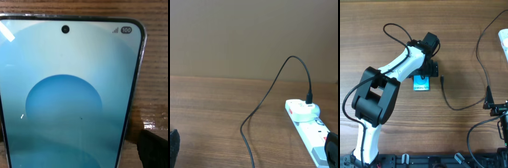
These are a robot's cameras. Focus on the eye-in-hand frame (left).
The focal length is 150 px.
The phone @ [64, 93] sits 0.034 m from the gripper's fingertips.
